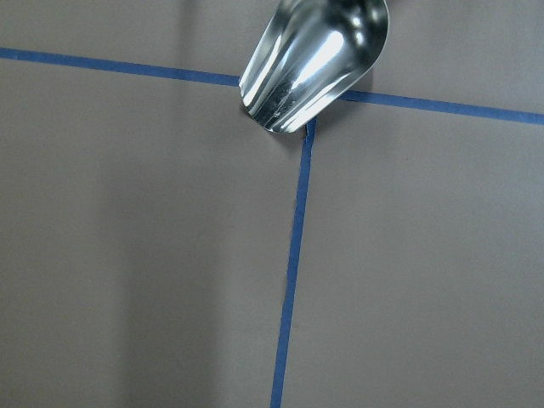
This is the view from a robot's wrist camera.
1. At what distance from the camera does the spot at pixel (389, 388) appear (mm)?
375 millimeters
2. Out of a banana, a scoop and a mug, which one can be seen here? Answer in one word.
Scoop
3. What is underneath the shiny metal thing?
A grey surface marked with blue lines is underneath it.
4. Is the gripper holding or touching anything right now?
No gripper fingers are in view, so I can't tell whether it is holding anything.
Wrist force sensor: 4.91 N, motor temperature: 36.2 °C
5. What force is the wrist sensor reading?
4.91 N
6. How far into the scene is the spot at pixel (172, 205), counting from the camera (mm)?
373 millimeters
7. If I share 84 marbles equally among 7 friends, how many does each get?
12 marbles each
